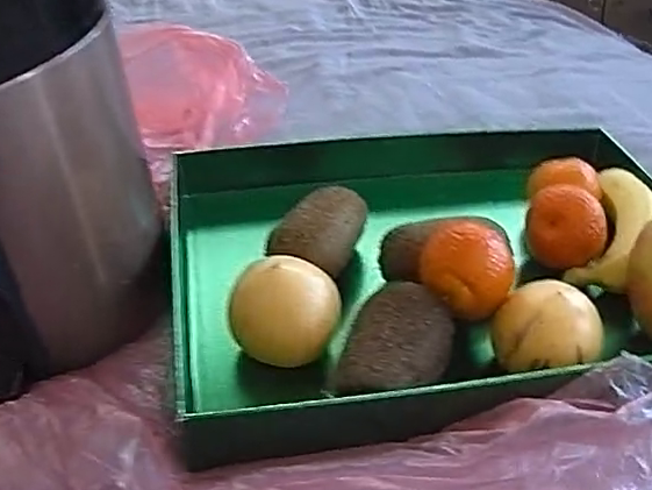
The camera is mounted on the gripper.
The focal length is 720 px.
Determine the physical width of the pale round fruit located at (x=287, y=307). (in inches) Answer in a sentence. The width of the pale round fruit located at (x=287, y=307) is 1.9 in.
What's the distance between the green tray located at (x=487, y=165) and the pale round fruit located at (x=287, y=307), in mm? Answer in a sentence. The distance from the green tray located at (x=487, y=165) to the pale round fruit located at (x=287, y=307) is 219 mm.
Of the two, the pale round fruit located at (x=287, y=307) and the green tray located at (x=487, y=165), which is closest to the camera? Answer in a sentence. Comparing the pale round fruit located at (x=287, y=307) and the green tray located at (x=487, y=165), the smaller distance from the camera belongs to the pale round fruit.
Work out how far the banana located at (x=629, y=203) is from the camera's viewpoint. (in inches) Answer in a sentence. The banana located at (x=629, y=203) is at a depth of 14.3 in.
